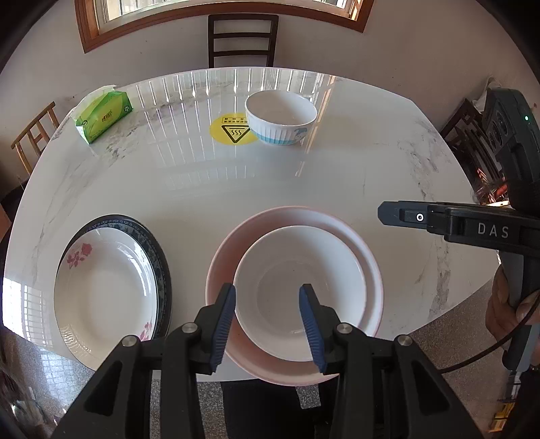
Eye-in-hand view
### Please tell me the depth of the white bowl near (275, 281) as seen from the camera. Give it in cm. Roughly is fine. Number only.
23

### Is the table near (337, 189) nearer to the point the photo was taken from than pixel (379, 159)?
Yes.

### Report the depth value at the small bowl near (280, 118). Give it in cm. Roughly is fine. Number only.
33

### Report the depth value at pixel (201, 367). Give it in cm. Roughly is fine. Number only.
6

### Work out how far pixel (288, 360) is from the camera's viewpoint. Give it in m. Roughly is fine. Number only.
0.14

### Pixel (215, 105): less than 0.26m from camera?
No.

